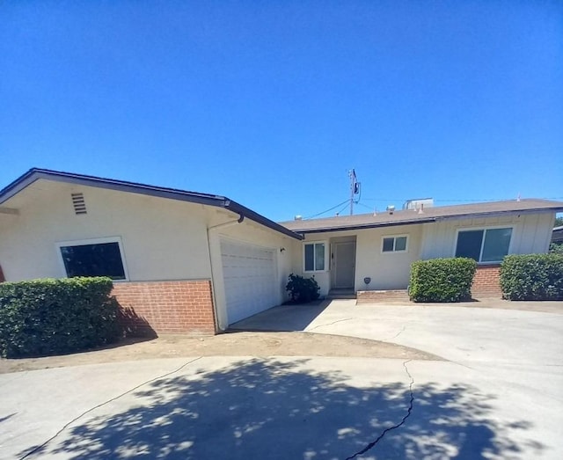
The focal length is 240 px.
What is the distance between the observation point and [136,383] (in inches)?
145

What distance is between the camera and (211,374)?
12.7 ft

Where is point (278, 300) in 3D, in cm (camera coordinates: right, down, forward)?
(-14, 312, 1069)

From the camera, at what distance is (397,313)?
7477 millimetres

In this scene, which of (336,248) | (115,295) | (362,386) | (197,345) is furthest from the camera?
(336,248)

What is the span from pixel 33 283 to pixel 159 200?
2985 millimetres

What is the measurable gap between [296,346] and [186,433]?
108 inches

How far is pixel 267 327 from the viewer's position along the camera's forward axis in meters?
6.60

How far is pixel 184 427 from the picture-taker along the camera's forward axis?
2611mm

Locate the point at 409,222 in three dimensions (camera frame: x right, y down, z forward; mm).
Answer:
(5218, -287, 9828)

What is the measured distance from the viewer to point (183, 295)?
19.7ft

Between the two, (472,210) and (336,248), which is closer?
(472,210)

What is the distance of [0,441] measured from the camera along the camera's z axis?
2.61m

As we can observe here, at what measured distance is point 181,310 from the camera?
6055mm

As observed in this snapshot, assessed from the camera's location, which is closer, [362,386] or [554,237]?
[362,386]

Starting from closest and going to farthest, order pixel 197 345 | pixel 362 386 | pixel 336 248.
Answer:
pixel 362 386
pixel 197 345
pixel 336 248

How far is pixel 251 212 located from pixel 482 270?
30.8 feet

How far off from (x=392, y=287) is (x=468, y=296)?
2846 millimetres

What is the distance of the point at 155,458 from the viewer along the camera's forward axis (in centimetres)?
218

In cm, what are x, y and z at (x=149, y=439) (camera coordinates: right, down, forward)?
(-133, 212, 244)

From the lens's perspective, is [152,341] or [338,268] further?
[338,268]

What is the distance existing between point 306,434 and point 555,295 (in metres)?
10.7

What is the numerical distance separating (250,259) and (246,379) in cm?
502
